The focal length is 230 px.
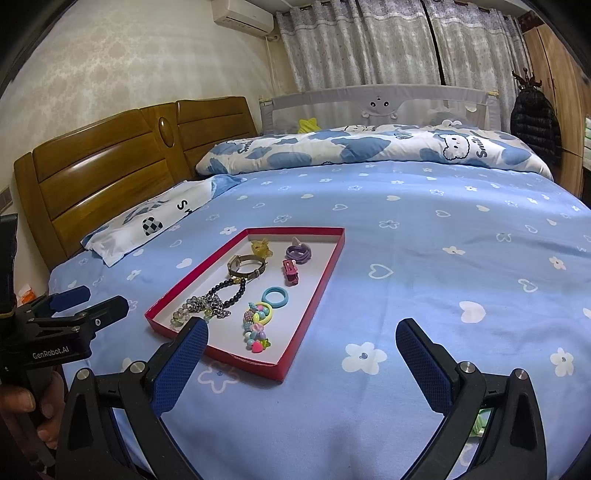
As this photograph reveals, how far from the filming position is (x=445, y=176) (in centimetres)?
63.7

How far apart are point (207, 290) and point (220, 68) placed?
5.449 ft

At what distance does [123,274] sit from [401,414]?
607mm

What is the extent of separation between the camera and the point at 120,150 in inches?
28.75

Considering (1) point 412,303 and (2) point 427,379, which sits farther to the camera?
(1) point 412,303

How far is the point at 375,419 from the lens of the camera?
0.451 feet

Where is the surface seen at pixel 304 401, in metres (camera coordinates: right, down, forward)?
(0.005, 0.128, 0.165)

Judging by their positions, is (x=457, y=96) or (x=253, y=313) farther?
(x=457, y=96)

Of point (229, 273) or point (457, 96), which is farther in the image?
point (457, 96)

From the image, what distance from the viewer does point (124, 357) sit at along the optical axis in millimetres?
219

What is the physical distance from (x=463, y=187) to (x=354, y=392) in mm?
660

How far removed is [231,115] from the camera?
51.70 inches

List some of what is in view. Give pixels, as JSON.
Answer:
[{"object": "air conditioner", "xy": [241, 14]}, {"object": "grey mesh bed rail", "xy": [377, 103]}]

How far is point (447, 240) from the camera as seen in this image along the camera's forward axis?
1.111 feet

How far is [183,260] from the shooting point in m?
0.443

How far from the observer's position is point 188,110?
40.11 inches

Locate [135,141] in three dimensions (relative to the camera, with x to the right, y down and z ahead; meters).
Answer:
(-0.795, -0.540, 0.788)

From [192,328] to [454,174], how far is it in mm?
893
